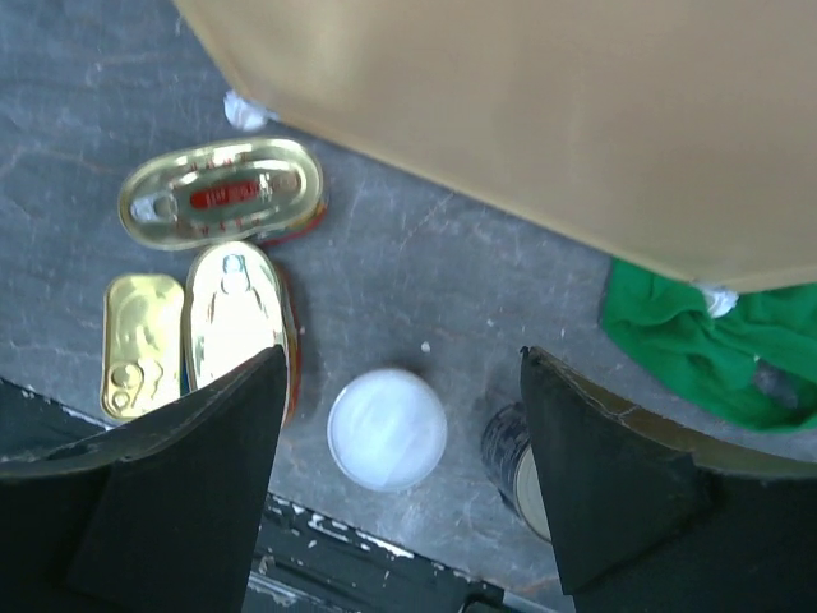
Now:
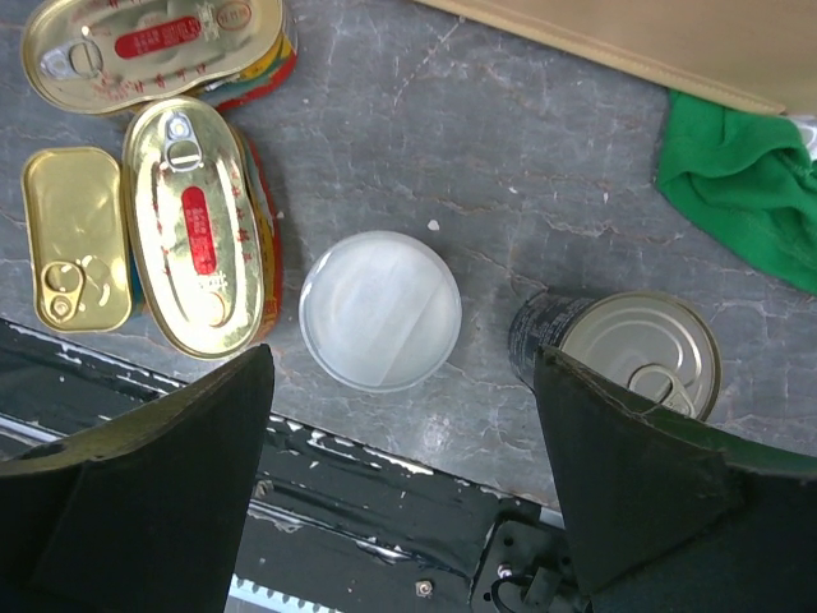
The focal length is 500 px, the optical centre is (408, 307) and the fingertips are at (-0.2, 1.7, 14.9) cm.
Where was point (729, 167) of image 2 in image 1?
[655, 318]
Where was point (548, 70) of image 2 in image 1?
[520, 233]
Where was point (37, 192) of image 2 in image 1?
[116, 306]
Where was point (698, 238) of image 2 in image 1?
[635, 369]
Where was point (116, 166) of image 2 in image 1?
[181, 290]
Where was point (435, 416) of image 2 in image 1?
[418, 506]
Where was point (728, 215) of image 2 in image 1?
[656, 354]
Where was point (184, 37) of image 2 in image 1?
[245, 197]
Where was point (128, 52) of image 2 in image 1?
[200, 205]
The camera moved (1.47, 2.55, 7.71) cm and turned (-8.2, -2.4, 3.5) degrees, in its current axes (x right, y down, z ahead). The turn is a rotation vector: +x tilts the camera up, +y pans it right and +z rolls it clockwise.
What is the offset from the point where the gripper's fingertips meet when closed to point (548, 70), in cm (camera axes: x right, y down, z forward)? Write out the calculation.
In image 1: (520, 233)
Lens distortion: small
Without the rotation = (520, 233) rotated by (8.2, 2.4, -3.5) degrees = (539, 149)
Shift in y = 149 - 70 = 79 px
Pixels from centre = 149 - 307 = -158 px
Depth = (focal length * move down - pixels from centre * move ahead) / shift = (500 * 2.55 - (-158) * 7.71) / 79 = (1275 - (-1218.18)) / 79 = 2493.18 / 79 = 31.6 cm
Right of the camera = (x - centre x) * depth / focal length = (548 - 408) * 31.6 / 500 = 8.8 cm
Down from the camera = (y - centre y) * depth / focal length = (70 - 307) * 31.6 / 500 = -15.0 cm
Offset = (right, down, depth) - fingertips = (8.8, -15.0, 31.6) - (-0.2, 1.7, 14.9) = (9.0, -16.7, 16.7) cm
Would closing now pinch that exact spot? no
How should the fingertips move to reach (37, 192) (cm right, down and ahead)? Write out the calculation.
In image 1: (116, 306)
Lens distortion: small
Without the rotation = (116, 306) rotated by (8.2, 2.4, -3.5) degrees = (140, 252)
Shift in x = 140 - 37 = 103 px
Pixels from centre = 140 - 408 = -268 px
Depth = (focal length * move right - pixels from centre * move ahead) / shift = (500 * 1.47 - (-268) * 7.71) / 103 = (735 - (-2066.28)) / 103 = 2801.28 / 103 = 27.2 cm
Right of the camera ≈ -20.4 cm
Down from the camera ≈ -6.4 cm
Offset = (right, down, depth) - fingertips = (-20.4, -6.4, 27.2) - (-0.2, 1.7, 14.9) = (-20.2, -8.1, 12.3) cm
Would closing now pinch that exact spot? no
